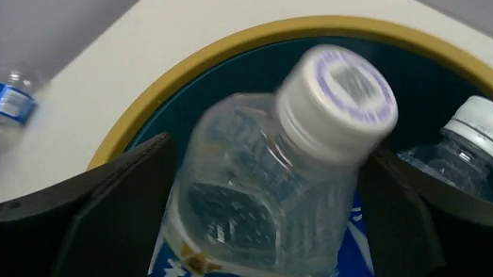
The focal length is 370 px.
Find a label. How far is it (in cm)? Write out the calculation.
Pixel: (8, 101)
Opposite edges: (3, 115), (14, 87)
Size in pixels = sqrt((14 - 3)**2 + (115 - 87)**2) = 30 px
Real size ~ 4.0 cm
Distance from the camera = focal length * real size / size in pixels = 370 * 4.0 / 30 = 49.3 cm
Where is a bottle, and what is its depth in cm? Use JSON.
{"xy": [242, 255], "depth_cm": 13.6}
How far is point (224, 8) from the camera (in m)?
0.598
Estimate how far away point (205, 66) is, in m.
0.229
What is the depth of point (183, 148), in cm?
23.4
